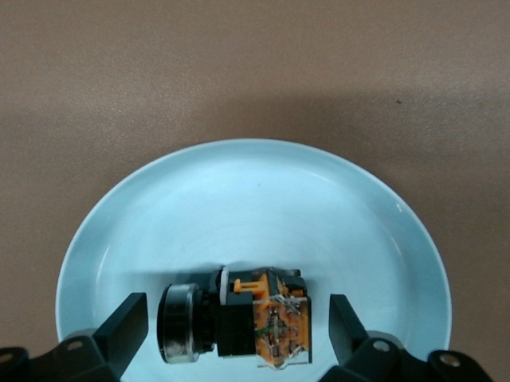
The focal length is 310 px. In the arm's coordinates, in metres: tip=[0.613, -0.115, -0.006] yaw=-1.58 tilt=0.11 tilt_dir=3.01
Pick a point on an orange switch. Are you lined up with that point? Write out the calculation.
Orange switch: at (238, 314)
Spot straight below the gripper: (238, 311)
Gap right in the image ≈ 0.003 m
Gap up in the image ≈ 0.016 m
Image right, in the arm's axes = (cos(yaw), sin(yaw)) = (cos(-1.58), sin(-1.58)) = (-0.009, -1.000)
Image up, in the arm's axes = (-sin(yaw), cos(yaw)) = (1.000, -0.009)
Move = gap right * image right + gap up * image up = 0.003 * (-0.009, -1.000) + 0.016 * (1.000, -0.009) = (0.016, -0.003) m
New position = tip + move = (0.613, -0.115) + (0.016, -0.003) = (0.629, -0.118) m
Length of the move = sqrt(0.016^2 + (-0.003)^2) = 0.016 m
Lined up (within 0.02 m)? 0.016 < 0.02, so yes
